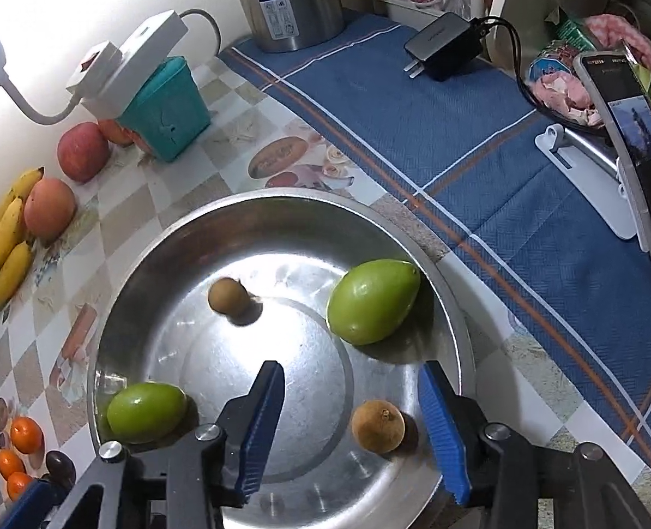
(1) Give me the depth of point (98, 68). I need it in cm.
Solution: That's 18.7cm.
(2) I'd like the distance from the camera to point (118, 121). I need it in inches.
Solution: It's 9.7in away.
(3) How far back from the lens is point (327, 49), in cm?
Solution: Somewhere near 34.7cm.
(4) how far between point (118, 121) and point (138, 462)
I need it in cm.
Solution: Best guess: 29.6cm.
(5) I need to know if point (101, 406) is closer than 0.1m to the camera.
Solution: No
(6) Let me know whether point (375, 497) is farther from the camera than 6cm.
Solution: Yes
